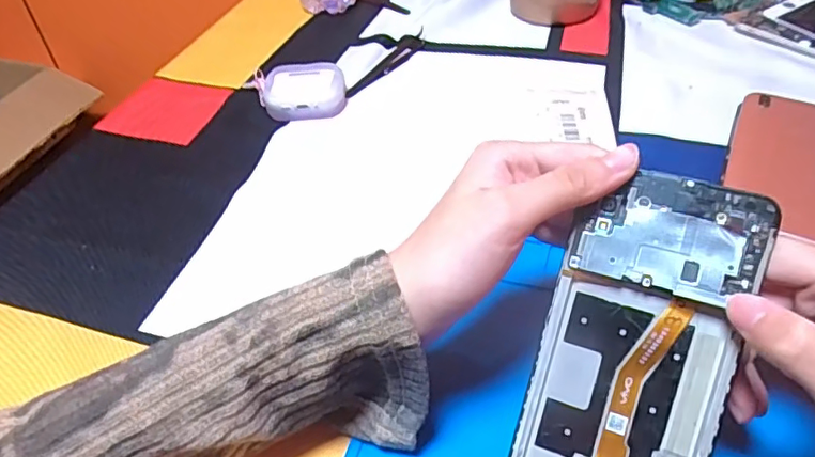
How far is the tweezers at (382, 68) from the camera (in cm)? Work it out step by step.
Opposite edges: (345, 96), (422, 33)
Physical size across the view ≈ 9.1 cm
Size in pixels = √((422 − 345)² + (96 − 33)²) = 99 px
Focal length ≈ 610 px
Distance = focal length × physical size ÷ size in pixels = 610 × 9.1 ÷ 99 = 56.1 cm
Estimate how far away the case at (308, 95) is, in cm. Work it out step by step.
Opposite edges: (259, 95), (346, 88)
Physical size across the view ≈ 7.2 cm
Size in pixels = √((346 − 259)² + (95 − 88)²) = 87 px
Distance = focal length × physical size ÷ size in pixels = 610 × 7.2 ÷ 87 = 50.5 cm
